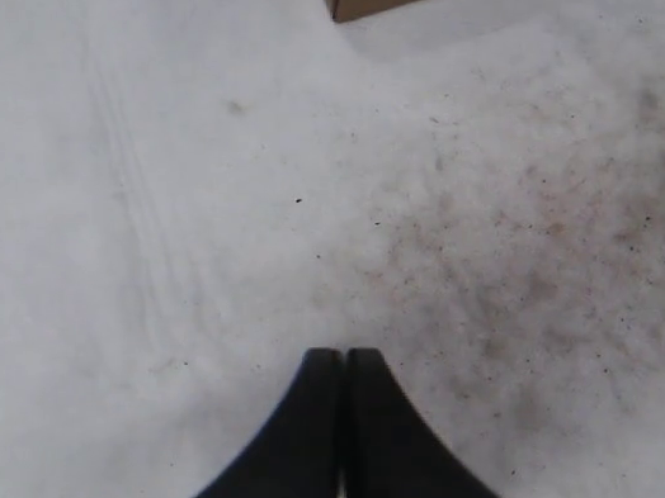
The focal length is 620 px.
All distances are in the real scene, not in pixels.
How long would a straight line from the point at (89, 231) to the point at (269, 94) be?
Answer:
It's about 10.2 cm.
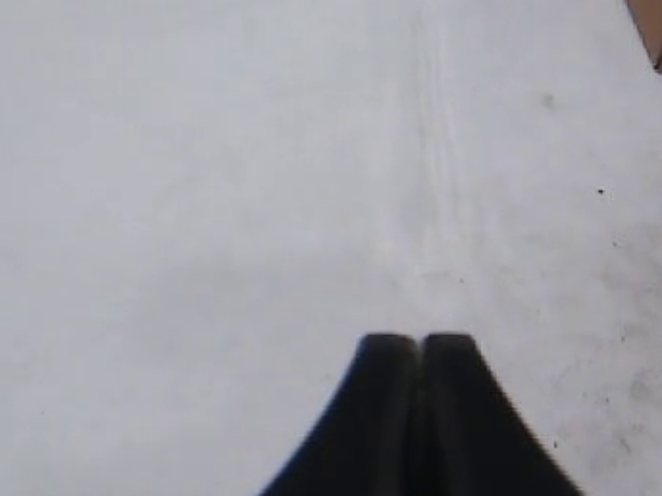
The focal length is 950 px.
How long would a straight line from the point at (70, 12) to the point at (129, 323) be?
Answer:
It's about 16.4 cm.
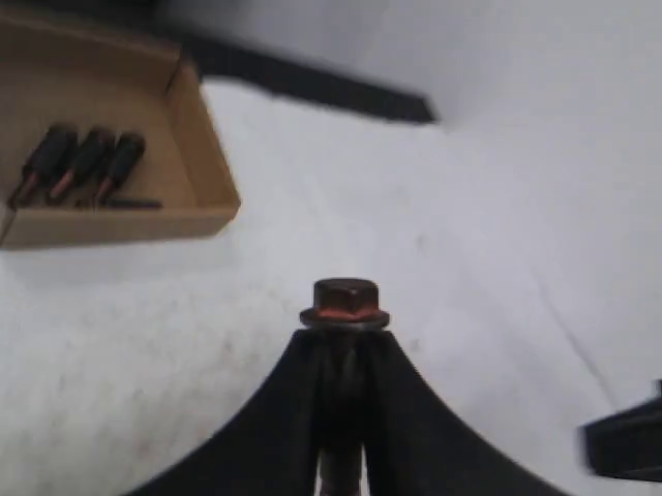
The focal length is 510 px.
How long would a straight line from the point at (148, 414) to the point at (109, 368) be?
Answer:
It's about 3.7 cm.
